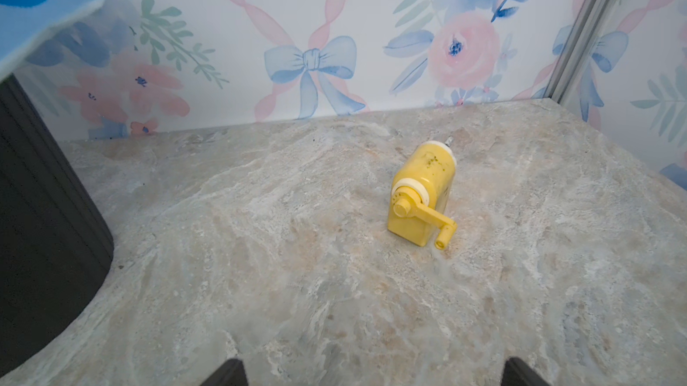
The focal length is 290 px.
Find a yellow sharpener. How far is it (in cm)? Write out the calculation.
Pixel: (423, 180)
Opposite edges: (422, 144), (422, 246)
Size in the image = 246 - 144 = 102 px
Actual size ≈ 9.8 cm
Distance from the camera = focal length · actual size / size in the image = 290 · 9.8 / 102 = 27.9 cm
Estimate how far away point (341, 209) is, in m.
0.345
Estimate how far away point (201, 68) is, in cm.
42.2
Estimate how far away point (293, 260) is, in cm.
29.2
